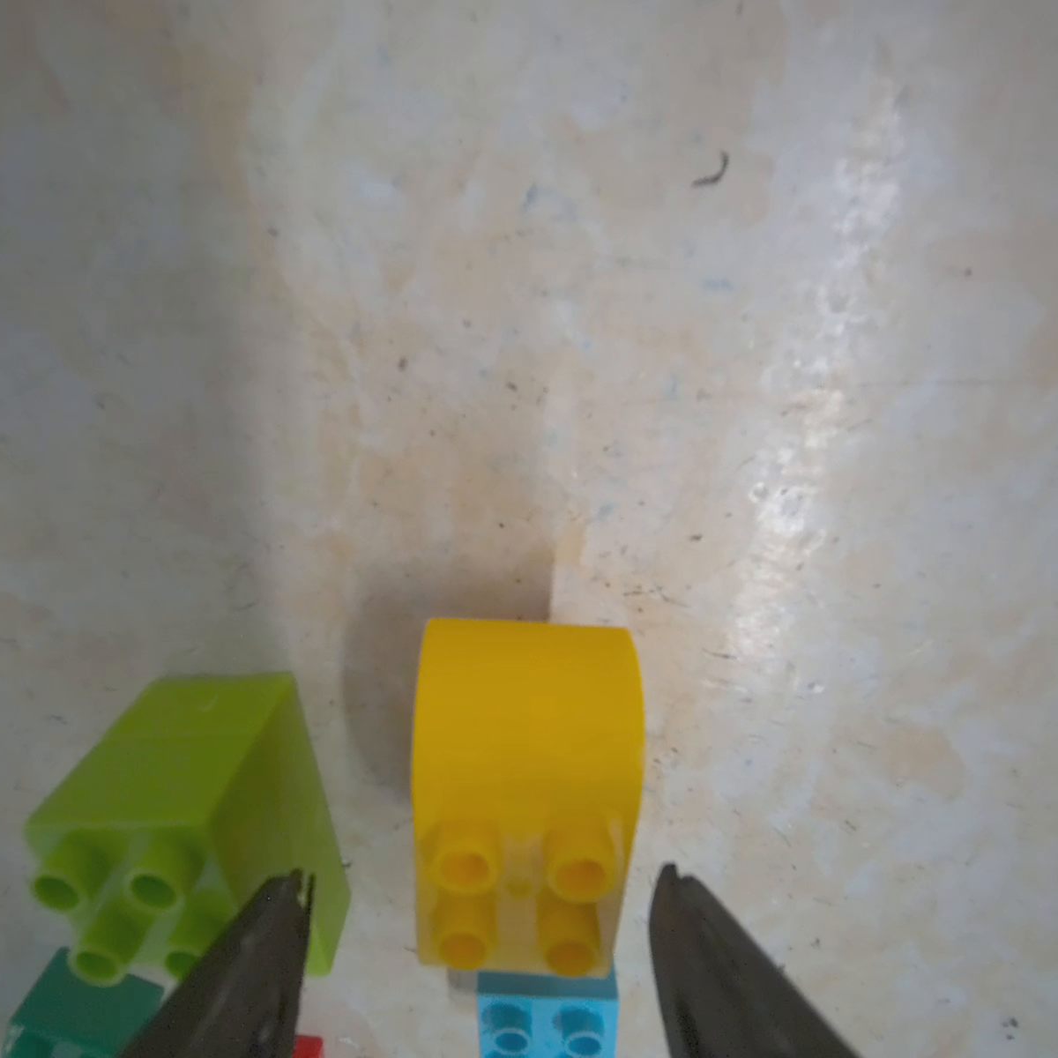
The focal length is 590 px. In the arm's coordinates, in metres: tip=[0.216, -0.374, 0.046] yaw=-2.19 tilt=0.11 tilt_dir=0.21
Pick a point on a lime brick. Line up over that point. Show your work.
Lime brick: at (184, 805)
Where the gripper would land: (466, 896)
Gap right in the picture ~ -0.043 m
Gap up in the picture ~ 0.016 m
Picture right, in the arm's axes = (cos(yaw), sin(yaw)) = (cos(-2.19), sin(-2.19)) = (-0.580, -0.814)
Picture up, in the arm's axes = (-sin(yaw), cos(yaw)) = (0.814, -0.580)
Move = gap right * picture right + gap up * picture up = -0.043 * (-0.580, -0.814) + 0.016 * (0.814, -0.580) = (0.038, 0.026) m
Target = tip + move = (0.216, -0.374) + (0.038, 0.026) = (0.254, -0.348) m
Length of the move = sqrt(0.038**2 + 0.026**2) = 0.046 m
Lined up before moving (within 0.02 m)? 0.046 >= 0.02, so no
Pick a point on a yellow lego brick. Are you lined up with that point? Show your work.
Yellow lego brick: at (522, 788)
Where the gripper would land: (466, 896)
Gap right in the picture ~ 0.008 m
Gap up in the picture ~ 0.027 m
Picture right, in the arm's axes = (cos(yaw), sin(yaw)) = (cos(-2.19), sin(-2.19)) = (-0.580, -0.814)
Picture up, in the arm's axes = (-sin(yaw), cos(yaw)) = (0.814, -0.580)
Move = gap right * picture right + gap up * picture up = 0.008 * (-0.580, -0.814) + 0.027 * (0.814, -0.580) = (0.017, -0.022) m
Target = tip + move = (0.216, -0.374) + (0.017, -0.022) = (0.233, -0.396) m
Length of the move = sqrt(0.017**2 + (-0.022)**2) = 0.028 m
Lined up (within 0.02 m)? 0.028 >= 0.02, so no
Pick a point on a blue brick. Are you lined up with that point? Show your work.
Blue brick: at (545, 1022)
Where the gripper would land: (466, 896)
Gap right in the picture ~ 0.015 m
Gap up in the picture ~ -0.056 m
Picture right, in the arm's axes = (cos(yaw), sin(yaw)) = (cos(-2.19), sin(-2.19)) = (-0.580, -0.814)
Picture up, in the arm's axes = (-sin(yaw), cos(yaw)) = (0.814, -0.580)
Move = gap right * picture right + gap up * picture up = 0.015 * (-0.580, -0.814) + (-0.056) * (0.814, -0.580) = (-0.054, 0.020) m
Target = tip + move = (0.216, -0.374) + (-0.054, 0.020) = (0.162, -0.354) m
Length of the move = sqrt((-0.054)**2 + 0.020**2) = 0.058 m
Lined up (within 0.02 m)? 0.058 >= 0.02, so no
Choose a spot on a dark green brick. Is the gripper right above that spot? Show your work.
Dark green brick: at (75, 1013)
Where the gripper would land: (466, 896)
Gap right in the picture ~ -0.106 m
Gap up in the picture ~ -0.078 m
Picture right, in the arm's axes = (cos(yaw), sin(yaw)) = (cos(-2.19), sin(-2.19)) = (-0.580, -0.814)
Picture up, in the arm's axes = (-sin(yaw), cos(yaw)) = (0.814, -0.580)
Move = gap right * picture right + gap up * picture up = -0.106 * (-0.580, -0.814) + (-0.078) * (0.814, -0.580) = (-0.002, 0.132) m
Target = tip + move = (0.216, -0.374) + (-0.002, 0.132) = (0.214, -0.242) m
Length of the move = sqrt((-0.002)**2 + 0.132**2) = 0.132 m
Lined up (within 0.02 m)? 0.132 >= 0.02, so no
